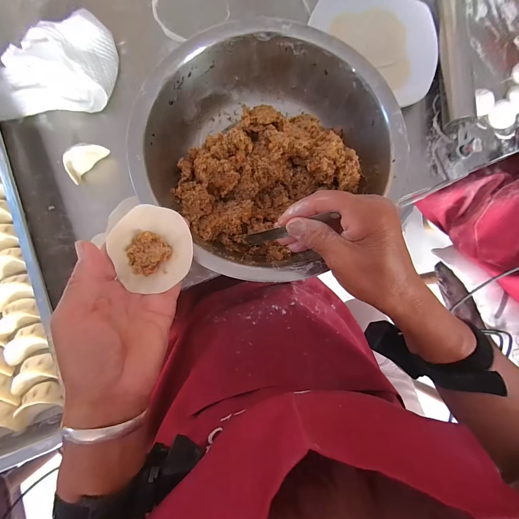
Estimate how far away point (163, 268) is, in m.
0.227
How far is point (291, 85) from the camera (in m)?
0.281
